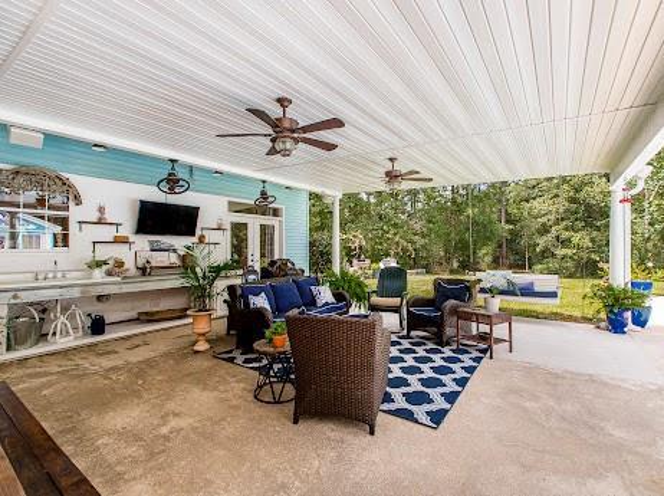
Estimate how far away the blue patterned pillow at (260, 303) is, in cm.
459.6
